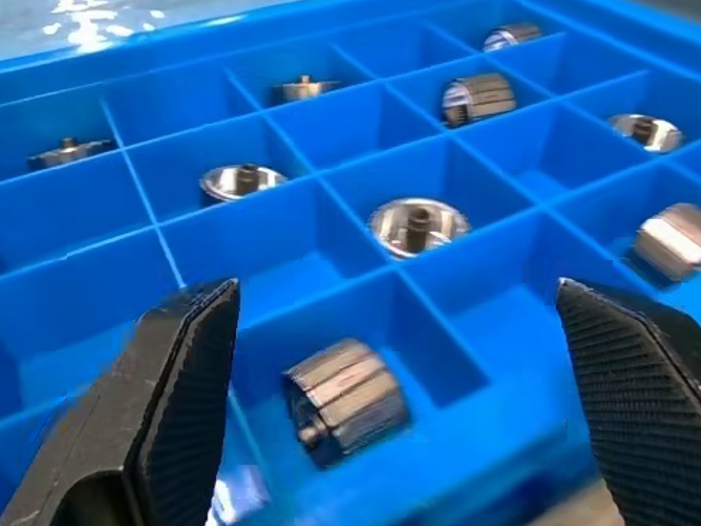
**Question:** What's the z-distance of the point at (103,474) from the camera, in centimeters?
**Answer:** 6 cm

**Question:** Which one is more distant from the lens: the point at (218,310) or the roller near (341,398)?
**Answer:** the roller near (341,398)

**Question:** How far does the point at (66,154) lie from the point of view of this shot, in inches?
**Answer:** 9 in

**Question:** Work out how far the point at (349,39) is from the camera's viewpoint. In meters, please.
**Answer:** 0.27 m

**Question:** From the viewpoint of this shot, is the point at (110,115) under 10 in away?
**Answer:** yes

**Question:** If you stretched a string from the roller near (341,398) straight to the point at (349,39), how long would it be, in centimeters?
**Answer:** 20 cm

